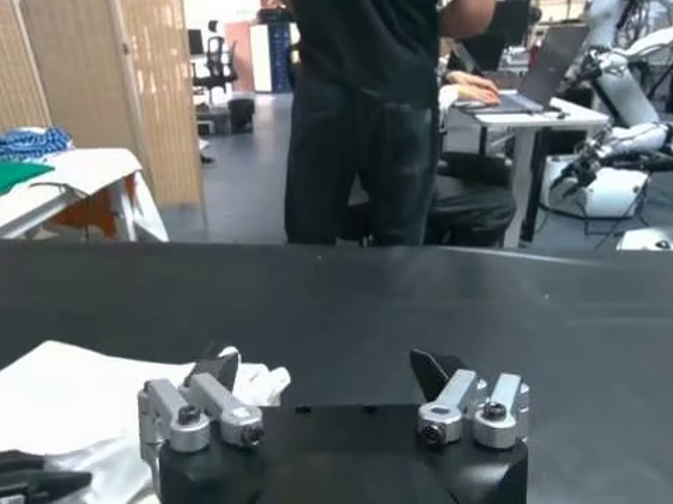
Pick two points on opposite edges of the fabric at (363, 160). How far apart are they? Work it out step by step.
Actual size: about 36.2 cm
Opposite edges: (289, 153), (436, 167)
Apparent size = sqrt((436 - 289)^2 + (167 - 153)^2) = 148 px
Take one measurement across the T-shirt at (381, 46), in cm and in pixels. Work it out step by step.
Actual size: about 29.9 cm
Opposite edges: (302, 46), (437, 46)
Apparent size = 437 - 302 = 135 px
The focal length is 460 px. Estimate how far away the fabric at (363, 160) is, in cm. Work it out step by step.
Distance from the camera = focal length * actual size / apparent size = 460 * 36.2 / 148 = 112.5 cm
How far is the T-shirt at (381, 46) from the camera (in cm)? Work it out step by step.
Distance from the camera = focal length * actual size / apparent size = 460 * 29.9 / 135 = 101.9 cm
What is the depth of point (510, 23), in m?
3.338
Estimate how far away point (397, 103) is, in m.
1.024
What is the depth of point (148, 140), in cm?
254.5
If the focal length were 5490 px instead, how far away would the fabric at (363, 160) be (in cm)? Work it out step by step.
Distance from the camera = focal length * actual size / apparent size = 5490 * 36.2 / 148 = 1342.8 cm
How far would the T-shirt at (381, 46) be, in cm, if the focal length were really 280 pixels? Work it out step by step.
Distance from the camera = focal length * actual size / apparent size = 280 * 29.9 / 135 = 62.0 cm
